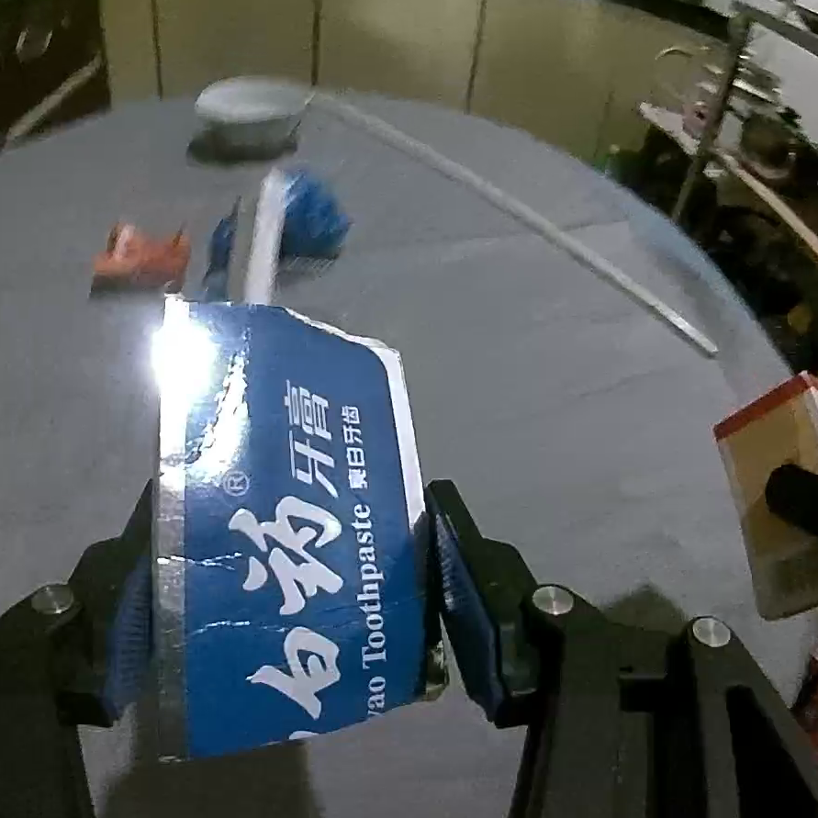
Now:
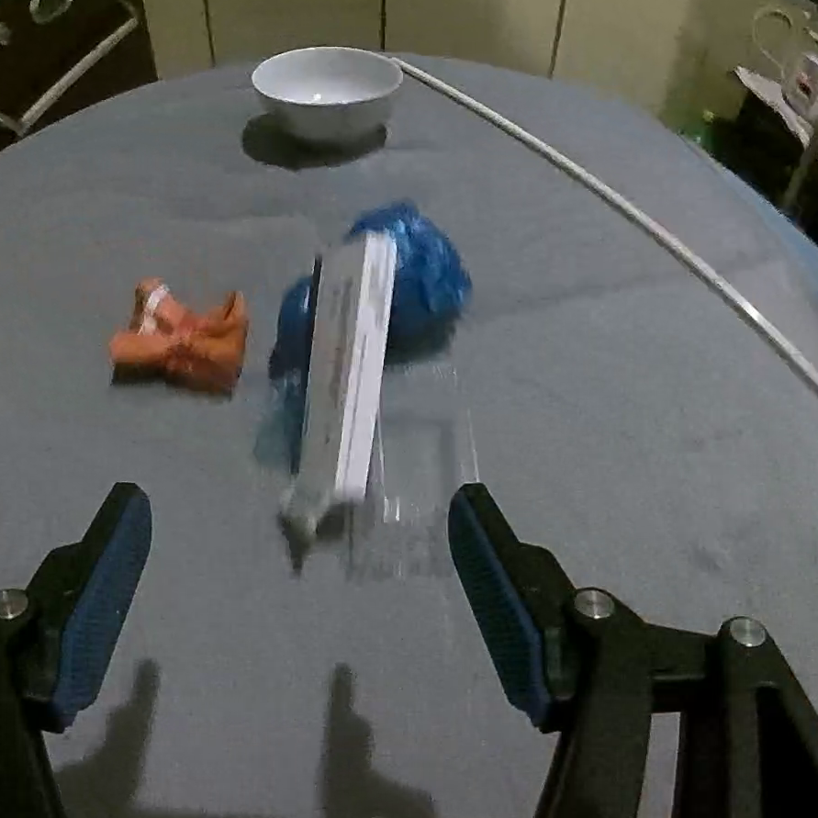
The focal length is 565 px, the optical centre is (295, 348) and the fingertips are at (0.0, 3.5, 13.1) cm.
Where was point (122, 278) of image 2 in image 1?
[98, 233]
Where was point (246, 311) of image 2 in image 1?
[189, 242]
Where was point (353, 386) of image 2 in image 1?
[255, 261]
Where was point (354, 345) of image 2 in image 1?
[254, 242]
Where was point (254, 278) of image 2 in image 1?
[196, 227]
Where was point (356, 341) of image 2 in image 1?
[255, 240]
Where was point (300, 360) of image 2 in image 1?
[222, 264]
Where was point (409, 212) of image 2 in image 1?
[303, 172]
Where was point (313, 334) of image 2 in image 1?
[232, 247]
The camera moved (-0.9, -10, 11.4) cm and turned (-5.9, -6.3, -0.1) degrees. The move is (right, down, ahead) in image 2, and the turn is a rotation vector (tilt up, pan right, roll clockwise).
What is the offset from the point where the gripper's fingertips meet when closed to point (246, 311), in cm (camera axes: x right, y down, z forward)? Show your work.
Same point in image 1: (189, 242)
Lens distortion: small
Without the rotation = (189, 242) rotated by (5.9, 6.3, 0.1) degrees = (251, 182)
Disparity in y = 182 - 311 = -129 px
Pixels from centre = 182 - 348 = -166 px
Depth = (focal length × move down - pixels from centre × move ahead) / disparity = (565 × (-10) - (-166) × 11.4) / (-129) = (-5650 - (-1892.4)) / (-129) = -3757.6 / (-129) = 29.1 cm
Right of the camera = (x - centre x) × depth / focal length = (246 - 295) × 29.1 / 565 = -2.5 cm
Down from the camera = (y - centre y) × depth / focal length = (311 - 348) × 29.1 / 565 = -1.9 cm
Offset = (right, down, depth) - fingertips = (-2.5, -1.9, 29.1) - (0.0, 3.5, 13.1) = (-2.5, -5.4, 16.0) cm
Is that point where the fingertips would close? no
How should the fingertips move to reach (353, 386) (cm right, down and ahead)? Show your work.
Same point in image 1: (255, 261)
Lens distortion: small
Without the rotation = (255, 261) rotated by (5.9, 6.3, 0.1) degrees = (317, 200)
Disparity in y = 200 - 386 = -186 px
Pixels from centre = 200 - 348 = -148 px
Depth = (focal length × move down - pixels from centre × move ahead) / disparity = (565 × (-10) - (-148) × 11.4) / (-186) = (-5650 - (-1687.2)) / (-186) = -3962.8 / (-186) = 21.3 cm
Right of the camera = (x - centre x) × depth / focal length = (353 - 295) × 21.3 / 565 = 2.2 cm
Down from the camera = (y - centre y) × depth / focal length = (386 - 348) × 21.3 / 565 = 1.4 cm
Offset = (right, down, depth) - fingertips = (2.2, 1.4, 21.3) - (0.0, 3.5, 13.1) = (2.2, -2.1, 8.2) cm
Is that point where the fingertips would close? no
